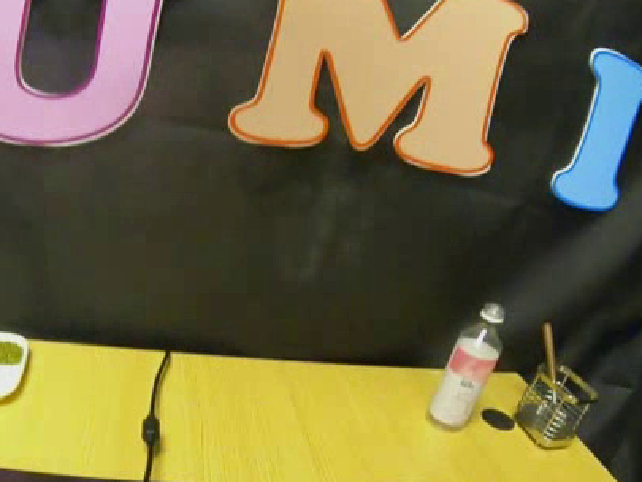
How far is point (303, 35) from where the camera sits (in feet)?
1.75

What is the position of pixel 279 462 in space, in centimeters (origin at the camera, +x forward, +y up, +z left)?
(46.7, -25.3, 3.8)

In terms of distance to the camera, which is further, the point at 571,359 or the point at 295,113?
the point at 571,359

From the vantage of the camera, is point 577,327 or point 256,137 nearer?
point 256,137

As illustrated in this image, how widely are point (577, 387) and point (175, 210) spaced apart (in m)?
0.60

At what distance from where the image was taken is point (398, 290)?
27.61 inches

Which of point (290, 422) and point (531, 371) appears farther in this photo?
point (531, 371)

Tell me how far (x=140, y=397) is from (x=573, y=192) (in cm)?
68.4

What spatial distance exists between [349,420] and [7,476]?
398 millimetres

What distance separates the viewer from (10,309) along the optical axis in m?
0.57

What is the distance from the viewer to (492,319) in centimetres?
58.1

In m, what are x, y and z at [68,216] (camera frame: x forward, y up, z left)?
(0.556, 0.045, 0.297)

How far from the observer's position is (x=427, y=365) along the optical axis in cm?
77.3

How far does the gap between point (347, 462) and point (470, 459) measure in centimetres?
16.3

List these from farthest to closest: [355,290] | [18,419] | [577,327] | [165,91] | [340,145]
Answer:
[577,327]
[355,290]
[340,145]
[165,91]
[18,419]

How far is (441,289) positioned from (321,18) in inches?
17.45

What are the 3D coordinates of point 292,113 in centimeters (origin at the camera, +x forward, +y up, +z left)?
(56.5, 16.7, 2.8)

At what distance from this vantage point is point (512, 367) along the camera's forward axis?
0.80m

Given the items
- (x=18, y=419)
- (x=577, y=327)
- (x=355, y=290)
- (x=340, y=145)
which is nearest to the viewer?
(x=18, y=419)

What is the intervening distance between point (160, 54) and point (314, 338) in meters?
0.47

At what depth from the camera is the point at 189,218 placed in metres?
0.59

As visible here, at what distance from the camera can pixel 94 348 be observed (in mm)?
610

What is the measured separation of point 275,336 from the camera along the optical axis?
0.68 m
